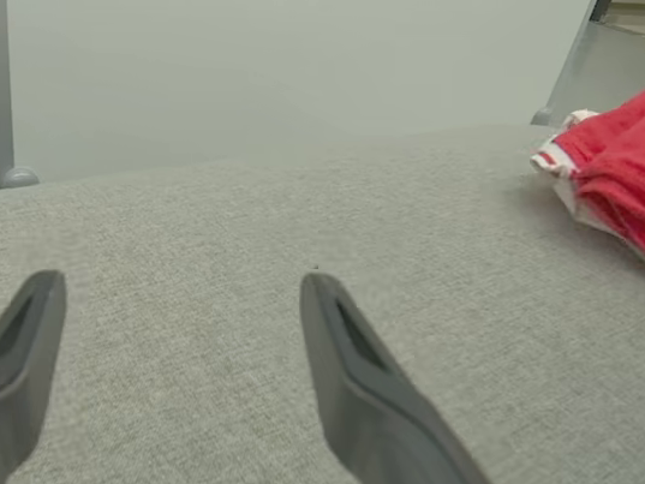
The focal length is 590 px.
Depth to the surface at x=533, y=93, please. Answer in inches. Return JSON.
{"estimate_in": 44.0}
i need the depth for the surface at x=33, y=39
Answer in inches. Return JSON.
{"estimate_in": 20.6}
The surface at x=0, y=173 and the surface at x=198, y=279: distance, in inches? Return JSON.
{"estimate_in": 17.2}
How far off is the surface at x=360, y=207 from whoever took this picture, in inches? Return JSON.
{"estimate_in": 13.7}
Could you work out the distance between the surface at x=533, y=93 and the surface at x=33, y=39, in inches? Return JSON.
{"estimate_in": 33.9}
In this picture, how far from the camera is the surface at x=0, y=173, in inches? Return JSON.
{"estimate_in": 22.3}
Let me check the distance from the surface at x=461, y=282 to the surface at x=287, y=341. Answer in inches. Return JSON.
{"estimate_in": 4.0}
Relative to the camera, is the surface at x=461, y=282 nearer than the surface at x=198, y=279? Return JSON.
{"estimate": false}
